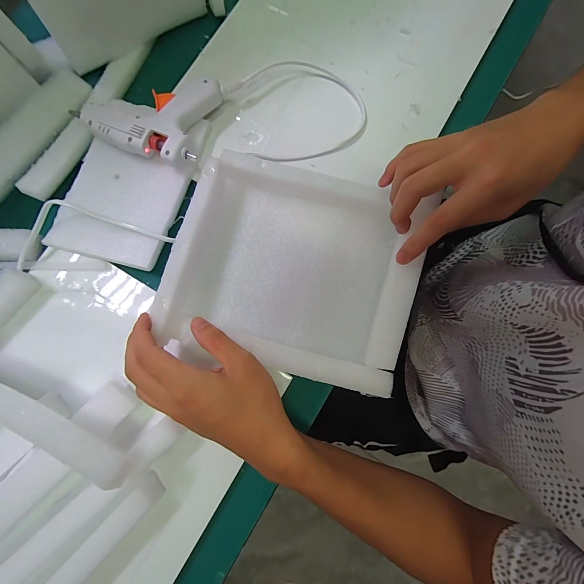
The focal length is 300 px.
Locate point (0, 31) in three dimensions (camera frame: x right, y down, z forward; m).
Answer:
(-0.296, -0.264, 0.302)

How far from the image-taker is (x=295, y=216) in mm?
304

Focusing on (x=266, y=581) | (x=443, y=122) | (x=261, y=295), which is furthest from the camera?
(x=266, y=581)

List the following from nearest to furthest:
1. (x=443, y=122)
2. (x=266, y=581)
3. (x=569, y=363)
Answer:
1. (x=569, y=363)
2. (x=443, y=122)
3. (x=266, y=581)

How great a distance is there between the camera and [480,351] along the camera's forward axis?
305 mm

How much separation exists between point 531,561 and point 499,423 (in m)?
0.094

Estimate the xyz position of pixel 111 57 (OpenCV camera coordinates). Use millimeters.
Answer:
(-221, -287, 364)

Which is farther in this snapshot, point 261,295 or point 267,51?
point 267,51

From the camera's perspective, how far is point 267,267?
0.297 metres

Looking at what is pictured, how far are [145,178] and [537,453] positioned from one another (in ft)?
1.430

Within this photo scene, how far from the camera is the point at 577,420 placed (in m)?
0.195

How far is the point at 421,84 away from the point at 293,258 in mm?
264

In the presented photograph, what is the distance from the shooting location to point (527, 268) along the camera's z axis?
0.282 m

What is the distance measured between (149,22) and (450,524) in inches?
25.02

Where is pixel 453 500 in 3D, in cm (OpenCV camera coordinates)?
(16.0, 20.7, 29.5)

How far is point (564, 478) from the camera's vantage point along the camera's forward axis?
0.674 feet

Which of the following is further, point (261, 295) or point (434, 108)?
point (434, 108)

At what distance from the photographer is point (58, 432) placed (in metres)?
0.230

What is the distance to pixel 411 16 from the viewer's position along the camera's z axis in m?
0.368

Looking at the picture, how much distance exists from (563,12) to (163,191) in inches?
41.93

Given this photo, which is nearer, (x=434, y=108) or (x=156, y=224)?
(x=156, y=224)

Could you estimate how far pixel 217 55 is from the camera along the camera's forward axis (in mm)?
366

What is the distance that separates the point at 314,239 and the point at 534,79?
100.2cm
